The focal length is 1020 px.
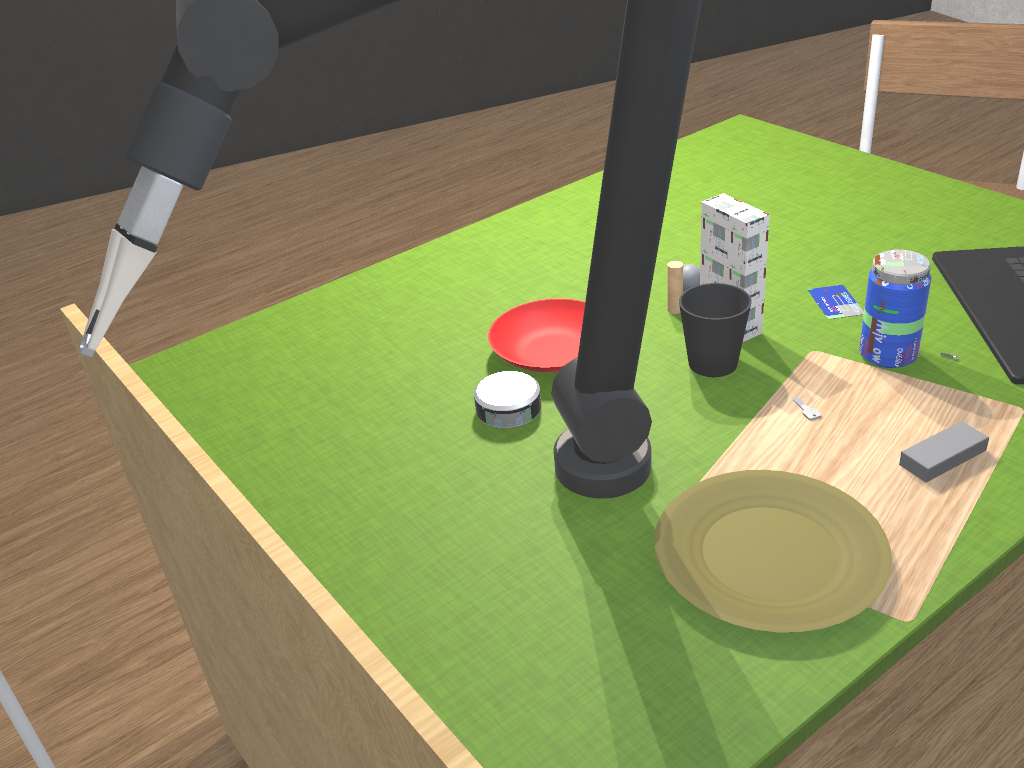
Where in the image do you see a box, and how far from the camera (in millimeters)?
(736, 251), 1338 millimeters

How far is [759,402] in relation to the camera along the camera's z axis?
1289 millimetres

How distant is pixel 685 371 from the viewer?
135.9 centimetres

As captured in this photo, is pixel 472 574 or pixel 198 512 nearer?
pixel 472 574

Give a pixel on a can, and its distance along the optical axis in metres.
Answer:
[507, 399], 1.281 metres

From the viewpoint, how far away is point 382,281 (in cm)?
163.8

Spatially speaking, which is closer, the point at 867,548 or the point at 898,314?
the point at 867,548

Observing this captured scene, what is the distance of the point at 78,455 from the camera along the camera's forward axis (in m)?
2.723

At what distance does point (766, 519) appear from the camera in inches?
43.65

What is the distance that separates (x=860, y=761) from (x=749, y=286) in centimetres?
94.3

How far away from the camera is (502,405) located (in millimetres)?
1272

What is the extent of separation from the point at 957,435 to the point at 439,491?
23.67 inches

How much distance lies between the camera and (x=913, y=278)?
1.245m

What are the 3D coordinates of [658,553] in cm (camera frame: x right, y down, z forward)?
(15.3, 17.7, 106.5)

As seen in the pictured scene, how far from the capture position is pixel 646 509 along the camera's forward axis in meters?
1.145

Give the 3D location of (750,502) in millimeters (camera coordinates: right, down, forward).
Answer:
(264, 131, 1130)

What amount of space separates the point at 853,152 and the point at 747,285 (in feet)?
2.274

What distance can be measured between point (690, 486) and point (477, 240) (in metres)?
0.715
